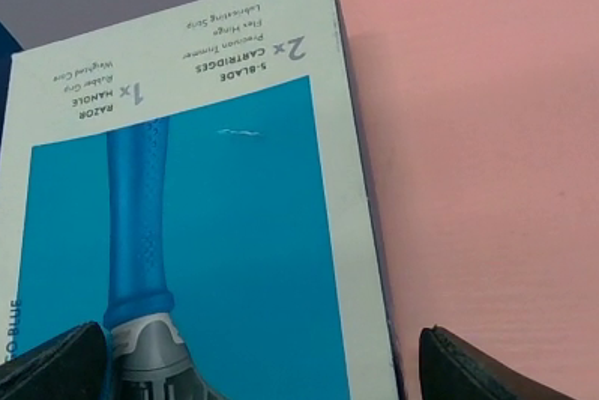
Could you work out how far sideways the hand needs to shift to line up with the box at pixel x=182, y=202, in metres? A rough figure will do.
left by 0.02m
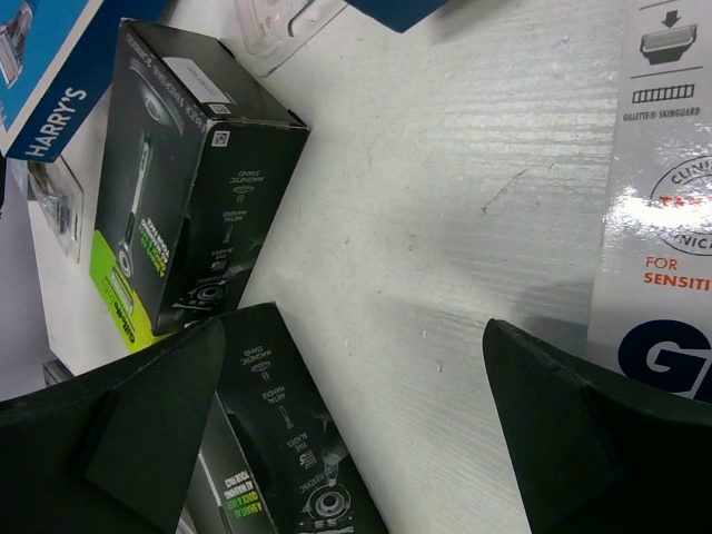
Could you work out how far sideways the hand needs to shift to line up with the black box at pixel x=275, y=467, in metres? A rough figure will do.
left by 0.03m
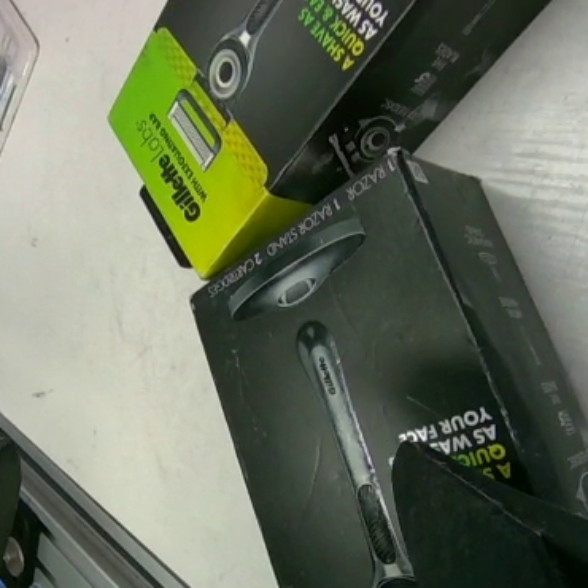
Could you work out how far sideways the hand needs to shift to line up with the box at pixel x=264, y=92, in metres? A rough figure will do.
right by 0.02m
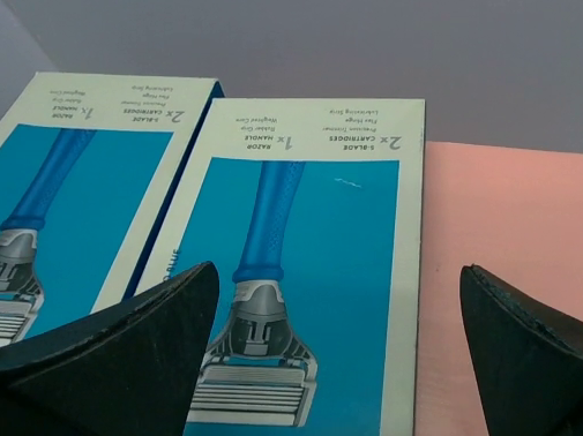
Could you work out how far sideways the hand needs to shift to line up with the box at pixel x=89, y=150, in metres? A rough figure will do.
left by 0.12m
